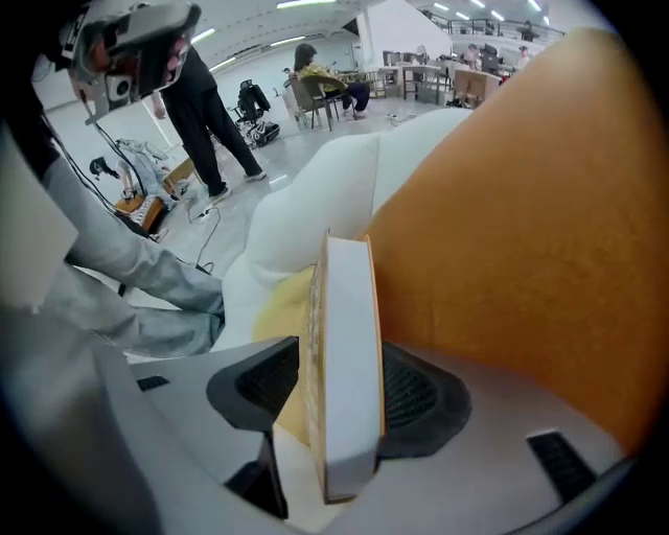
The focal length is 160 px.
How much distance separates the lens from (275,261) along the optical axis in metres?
0.33

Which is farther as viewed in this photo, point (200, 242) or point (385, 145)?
point (200, 242)

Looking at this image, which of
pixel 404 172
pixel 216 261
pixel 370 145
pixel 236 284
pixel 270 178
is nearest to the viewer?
pixel 404 172

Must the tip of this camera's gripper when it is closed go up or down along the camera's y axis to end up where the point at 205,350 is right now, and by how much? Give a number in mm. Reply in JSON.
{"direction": "down", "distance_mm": 199}

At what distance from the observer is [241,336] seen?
13.07 inches

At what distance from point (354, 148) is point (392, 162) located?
79mm

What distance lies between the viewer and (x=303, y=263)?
322 millimetres

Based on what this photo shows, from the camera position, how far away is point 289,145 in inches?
60.48

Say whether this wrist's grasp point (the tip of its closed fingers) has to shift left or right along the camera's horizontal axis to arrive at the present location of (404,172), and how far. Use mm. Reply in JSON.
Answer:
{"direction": "right", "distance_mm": 118}

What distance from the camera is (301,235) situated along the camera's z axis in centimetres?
30.5

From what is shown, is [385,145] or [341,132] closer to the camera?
[385,145]

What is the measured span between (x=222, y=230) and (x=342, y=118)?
2.19 meters

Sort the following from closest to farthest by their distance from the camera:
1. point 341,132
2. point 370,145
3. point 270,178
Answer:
point 370,145 < point 270,178 < point 341,132

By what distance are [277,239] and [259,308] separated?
0.17m

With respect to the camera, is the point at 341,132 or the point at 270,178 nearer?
the point at 270,178

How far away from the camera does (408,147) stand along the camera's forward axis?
0.696 feet

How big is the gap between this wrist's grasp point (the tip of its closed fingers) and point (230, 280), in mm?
382

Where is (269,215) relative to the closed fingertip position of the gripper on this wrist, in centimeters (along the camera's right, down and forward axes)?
(-13.8, -15.4, 22.0)

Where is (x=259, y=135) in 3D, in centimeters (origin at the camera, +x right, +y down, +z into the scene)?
(-100.2, -168.2, 166.7)

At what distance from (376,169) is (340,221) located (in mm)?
119

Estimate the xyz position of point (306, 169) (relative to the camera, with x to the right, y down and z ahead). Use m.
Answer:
(-0.059, -0.193, 0.304)

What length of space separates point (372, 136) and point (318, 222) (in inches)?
8.02

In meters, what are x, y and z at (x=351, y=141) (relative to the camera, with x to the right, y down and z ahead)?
(0.033, -0.235, 0.267)

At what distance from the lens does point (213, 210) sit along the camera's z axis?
110.2 cm

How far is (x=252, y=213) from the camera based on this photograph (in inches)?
37.18

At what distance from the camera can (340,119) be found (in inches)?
70.11

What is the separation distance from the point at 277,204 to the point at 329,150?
6.12 inches
